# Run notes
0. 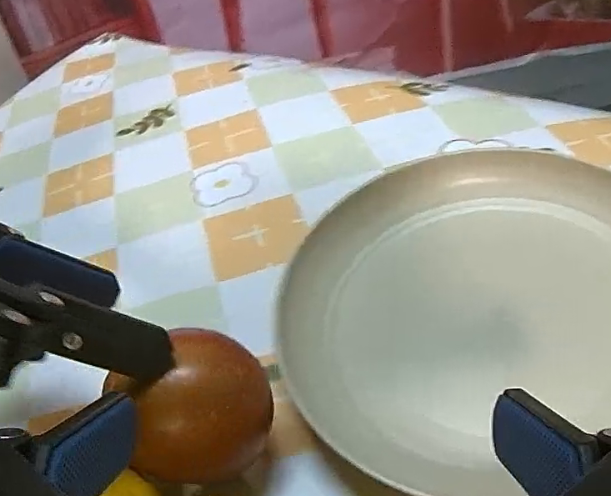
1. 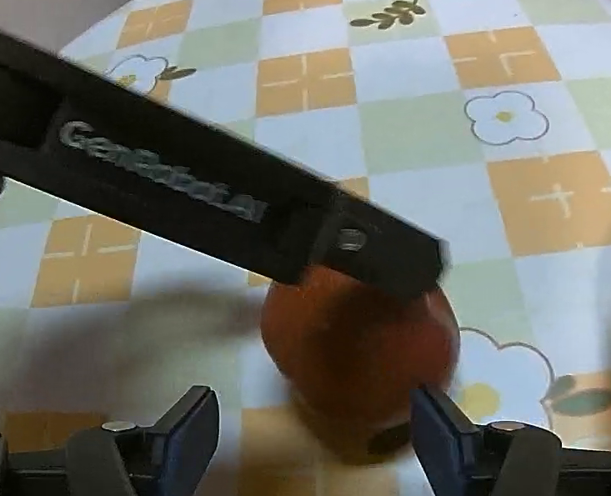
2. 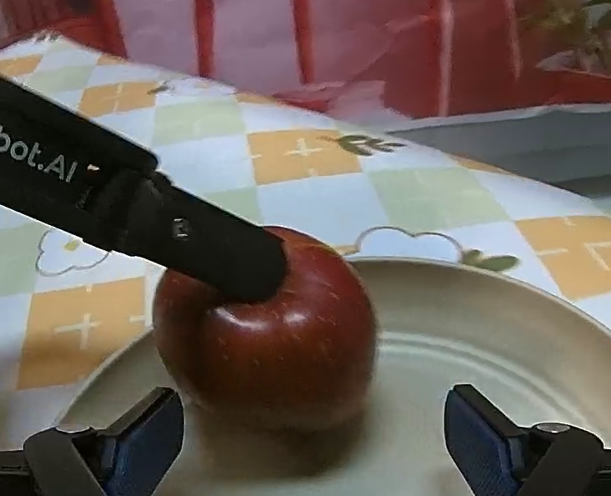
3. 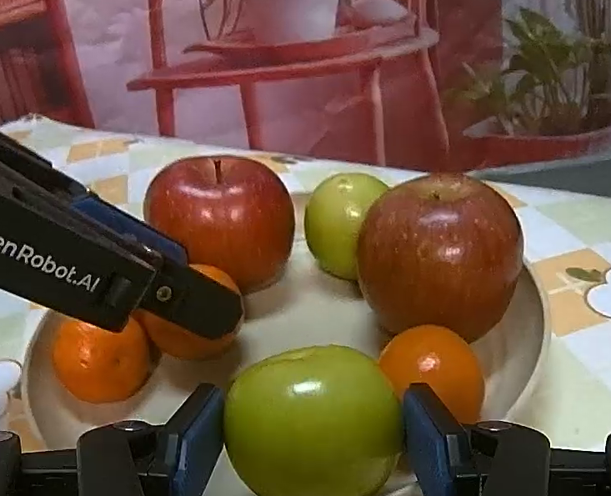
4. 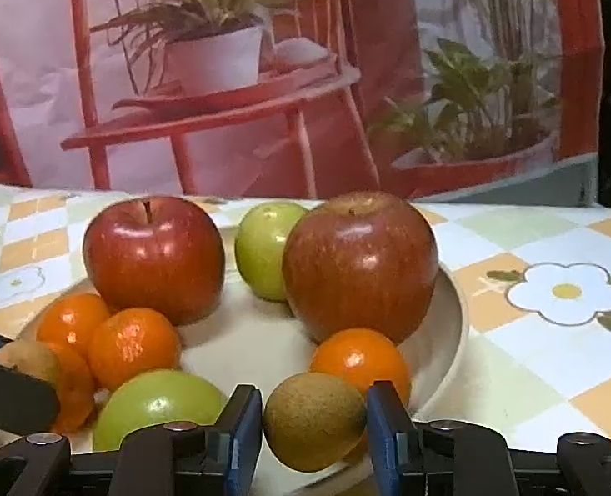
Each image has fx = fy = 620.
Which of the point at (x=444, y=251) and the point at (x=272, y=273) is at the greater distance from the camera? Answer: The point at (x=444, y=251)
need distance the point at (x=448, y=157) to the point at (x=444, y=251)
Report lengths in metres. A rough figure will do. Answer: 0.77m
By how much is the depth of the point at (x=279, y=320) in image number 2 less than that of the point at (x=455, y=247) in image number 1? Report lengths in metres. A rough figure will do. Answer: 0.09m
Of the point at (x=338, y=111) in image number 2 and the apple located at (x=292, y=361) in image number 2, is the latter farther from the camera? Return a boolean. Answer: False
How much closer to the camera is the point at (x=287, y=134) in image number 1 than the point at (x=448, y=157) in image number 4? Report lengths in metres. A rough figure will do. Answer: 0.74m
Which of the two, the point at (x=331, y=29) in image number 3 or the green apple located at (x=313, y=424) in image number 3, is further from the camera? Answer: The point at (x=331, y=29) in image number 3
